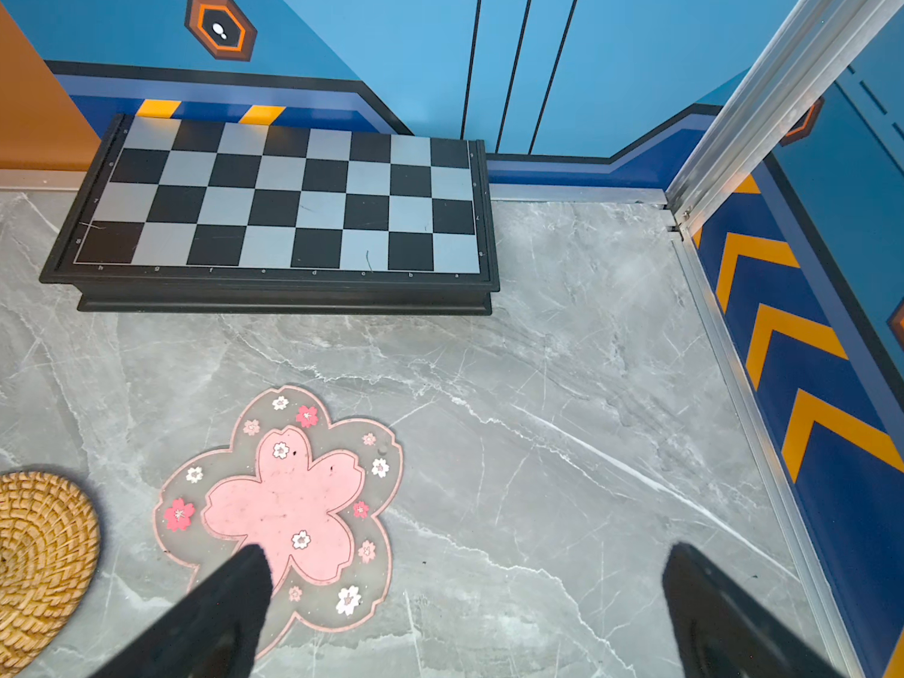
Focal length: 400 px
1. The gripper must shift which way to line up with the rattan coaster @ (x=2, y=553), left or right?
left
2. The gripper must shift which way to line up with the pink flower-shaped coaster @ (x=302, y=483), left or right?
left
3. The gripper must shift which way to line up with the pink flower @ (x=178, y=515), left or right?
left
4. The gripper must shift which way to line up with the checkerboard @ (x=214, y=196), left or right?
left
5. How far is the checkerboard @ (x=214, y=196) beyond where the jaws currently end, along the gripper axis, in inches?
around 10.6 inches
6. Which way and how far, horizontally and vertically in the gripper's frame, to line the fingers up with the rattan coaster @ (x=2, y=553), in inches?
left 10.4 inches, then down 4.8 inches
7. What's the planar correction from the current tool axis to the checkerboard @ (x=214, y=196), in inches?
left 7.6 inches, then up 1.4 inches
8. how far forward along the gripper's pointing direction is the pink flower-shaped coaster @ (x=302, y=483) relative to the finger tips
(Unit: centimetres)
around 13.9 centimetres
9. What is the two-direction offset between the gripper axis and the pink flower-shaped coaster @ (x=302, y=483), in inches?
left 4.2 inches, then down 4.7 inches
